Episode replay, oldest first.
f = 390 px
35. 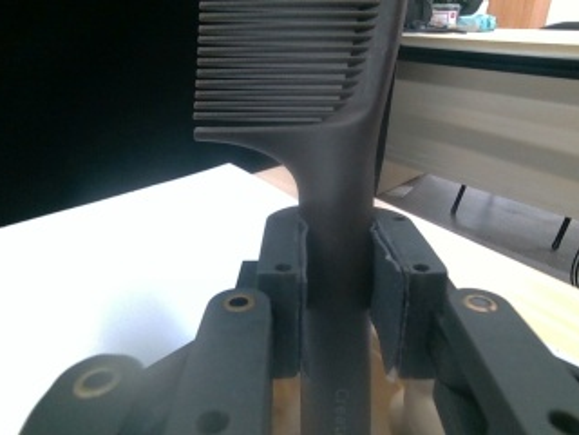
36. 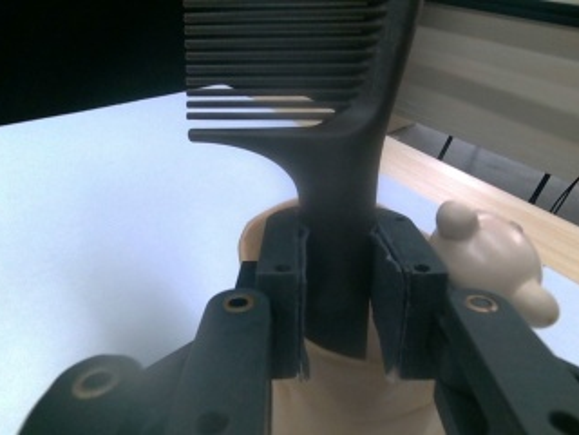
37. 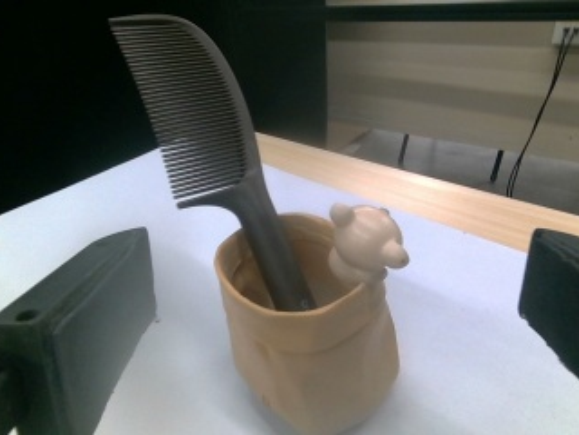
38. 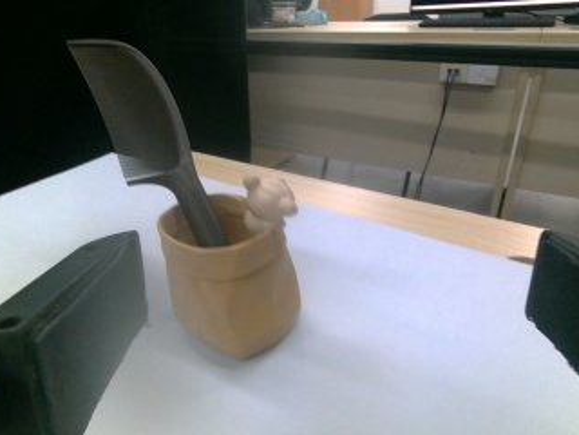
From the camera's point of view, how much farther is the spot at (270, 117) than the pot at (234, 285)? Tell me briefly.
1.54 m more distance.
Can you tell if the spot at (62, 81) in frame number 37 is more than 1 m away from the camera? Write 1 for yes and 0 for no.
0
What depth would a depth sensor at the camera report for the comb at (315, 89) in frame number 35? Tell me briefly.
Approximately 0.08 m.
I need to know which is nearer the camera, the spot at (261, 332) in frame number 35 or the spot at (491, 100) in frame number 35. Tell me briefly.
Looks like the spot at (261, 332) in frame number 35.
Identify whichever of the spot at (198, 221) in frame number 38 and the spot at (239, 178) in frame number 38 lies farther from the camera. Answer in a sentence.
The spot at (239, 178) in frame number 38 is further away.
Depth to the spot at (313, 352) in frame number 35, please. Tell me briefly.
Maybe 0.10 m.
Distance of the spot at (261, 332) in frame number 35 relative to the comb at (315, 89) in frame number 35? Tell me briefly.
Around 0.05 m.
